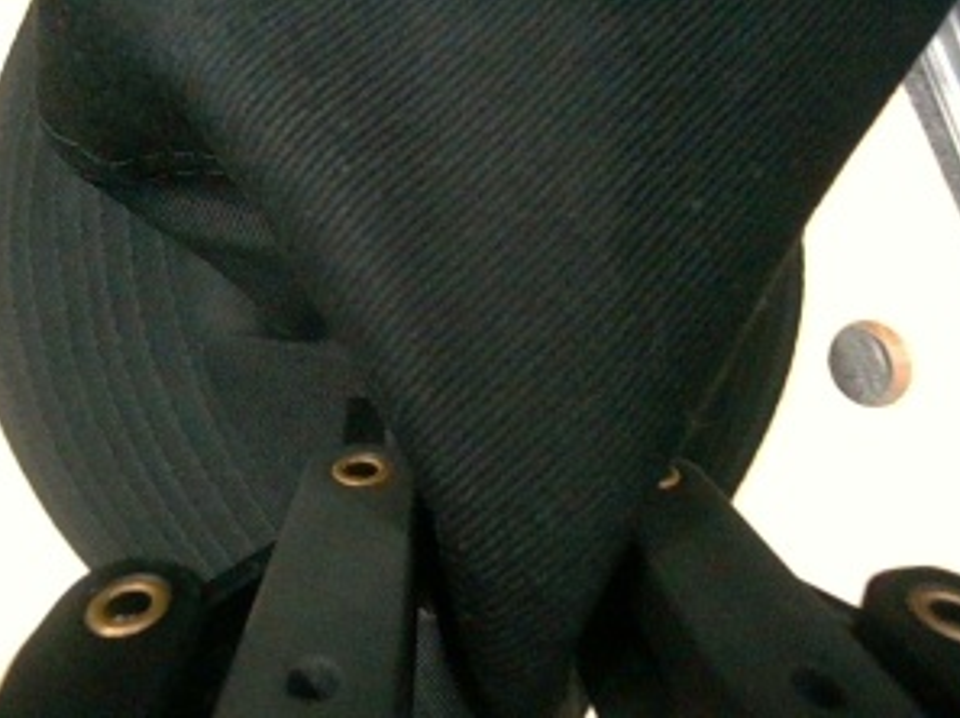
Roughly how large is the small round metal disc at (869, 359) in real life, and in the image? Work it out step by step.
Physical size ≈ 4.7 cm
Edges: (869, 321), (869, 405)
Size in the image = 405 - 321 = 84 px
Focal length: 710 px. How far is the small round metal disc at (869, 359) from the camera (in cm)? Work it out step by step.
Distance = focal length × physical size / size in the image = 710 × 4.7 / 84 = 39.7 cm
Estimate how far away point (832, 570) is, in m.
0.37
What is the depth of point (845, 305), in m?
0.39
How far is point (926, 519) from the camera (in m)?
0.37
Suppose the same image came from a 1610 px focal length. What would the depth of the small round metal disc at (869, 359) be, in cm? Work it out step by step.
Distance = focal length × physical size / size in the image = 1610 × 4.7 / 84 = 90.1 cm
